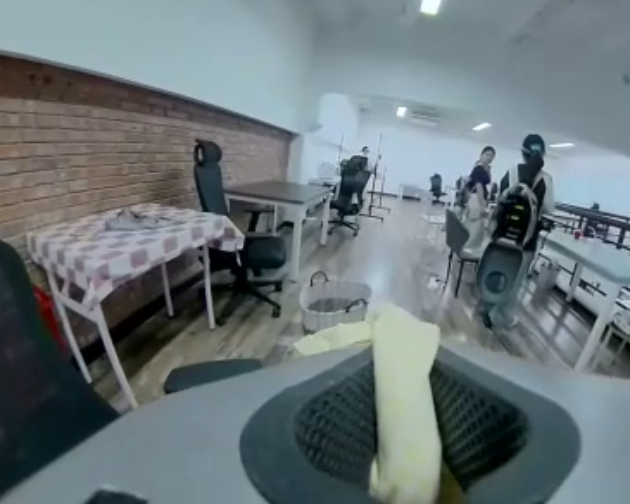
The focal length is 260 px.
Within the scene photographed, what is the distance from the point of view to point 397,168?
18.865 feet

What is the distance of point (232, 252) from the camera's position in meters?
1.64

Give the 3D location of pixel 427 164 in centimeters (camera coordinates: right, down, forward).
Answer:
(259.1, -209.0, 553.5)

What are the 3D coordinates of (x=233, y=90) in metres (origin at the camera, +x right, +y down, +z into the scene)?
(-0.720, -1.255, 1.925)

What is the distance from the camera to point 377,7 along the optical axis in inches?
98.27

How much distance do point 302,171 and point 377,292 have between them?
90.55 inches

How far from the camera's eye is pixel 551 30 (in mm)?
1732

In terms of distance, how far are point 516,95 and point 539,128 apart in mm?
621

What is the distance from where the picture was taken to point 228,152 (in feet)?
7.63

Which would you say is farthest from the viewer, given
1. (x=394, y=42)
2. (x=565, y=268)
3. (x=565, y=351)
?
(x=394, y=42)

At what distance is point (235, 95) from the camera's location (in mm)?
1967

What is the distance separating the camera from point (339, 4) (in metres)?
2.41

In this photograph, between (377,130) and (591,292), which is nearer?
(591,292)

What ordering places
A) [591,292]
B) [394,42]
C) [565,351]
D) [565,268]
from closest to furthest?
[565,351], [591,292], [565,268], [394,42]

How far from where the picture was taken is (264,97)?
239.5 centimetres

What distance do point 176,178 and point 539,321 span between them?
312.6 cm

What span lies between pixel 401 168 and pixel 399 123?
1.08 m

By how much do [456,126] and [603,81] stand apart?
3.28m

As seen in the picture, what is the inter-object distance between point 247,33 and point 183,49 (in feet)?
2.49

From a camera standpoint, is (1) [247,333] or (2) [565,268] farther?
(2) [565,268]

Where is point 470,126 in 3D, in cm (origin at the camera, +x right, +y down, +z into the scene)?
(344.8, -292.0, 480.2)

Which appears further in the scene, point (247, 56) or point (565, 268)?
point (565, 268)

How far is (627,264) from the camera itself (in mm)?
984
